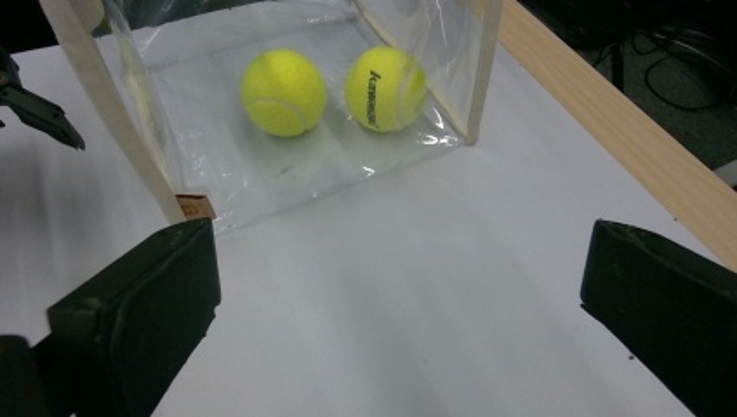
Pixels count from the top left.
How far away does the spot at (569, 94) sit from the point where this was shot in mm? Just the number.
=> 395
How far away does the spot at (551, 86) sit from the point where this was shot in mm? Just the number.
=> 400
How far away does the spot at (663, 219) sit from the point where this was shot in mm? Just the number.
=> 297
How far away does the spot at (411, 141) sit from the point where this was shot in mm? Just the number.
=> 326
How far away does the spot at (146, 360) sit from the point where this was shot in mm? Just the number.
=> 61
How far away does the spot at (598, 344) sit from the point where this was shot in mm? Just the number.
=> 246
